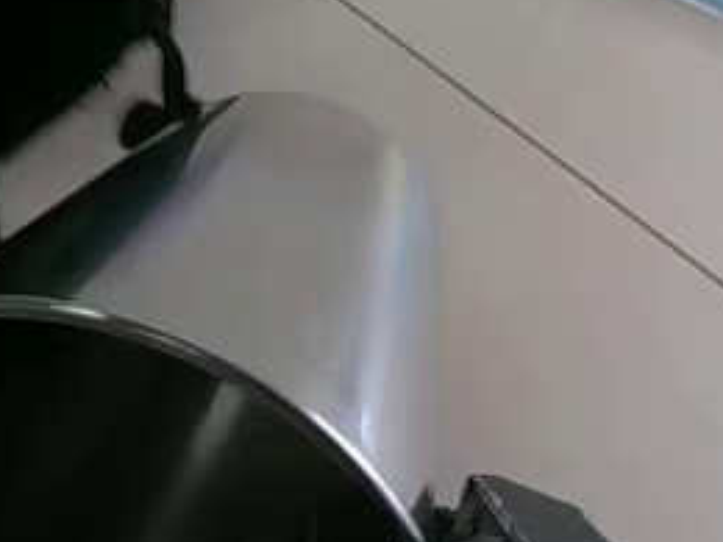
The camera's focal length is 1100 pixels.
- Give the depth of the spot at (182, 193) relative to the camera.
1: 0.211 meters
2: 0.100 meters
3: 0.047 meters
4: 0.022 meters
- 2: 0.100 meters
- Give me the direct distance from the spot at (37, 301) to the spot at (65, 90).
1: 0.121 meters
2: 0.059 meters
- 1: 0.121 meters
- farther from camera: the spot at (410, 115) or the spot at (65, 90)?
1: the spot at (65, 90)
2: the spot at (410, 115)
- 2: the spot at (410, 115)
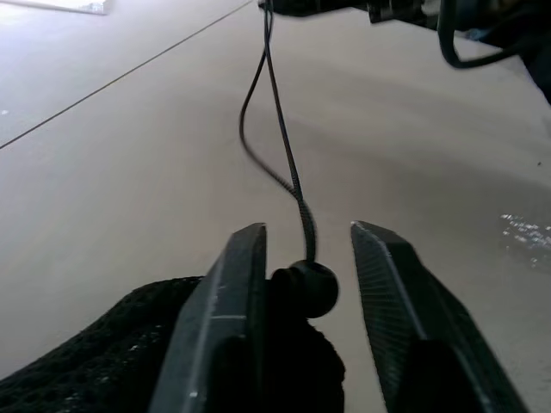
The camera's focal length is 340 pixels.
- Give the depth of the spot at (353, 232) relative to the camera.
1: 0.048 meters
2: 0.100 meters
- 2: 0.100 meters
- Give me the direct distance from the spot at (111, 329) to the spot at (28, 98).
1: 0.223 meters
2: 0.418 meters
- 1: 0.223 meters
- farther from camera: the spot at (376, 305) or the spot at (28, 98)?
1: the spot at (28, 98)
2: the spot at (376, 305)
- 1: the spot at (28, 98)
